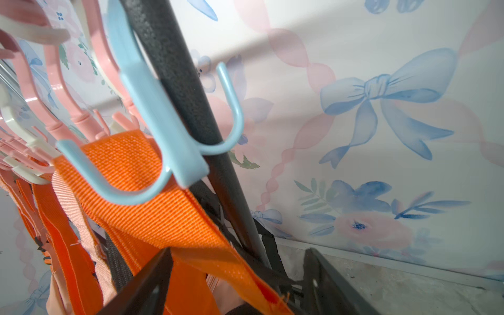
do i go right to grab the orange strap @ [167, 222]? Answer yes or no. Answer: No.
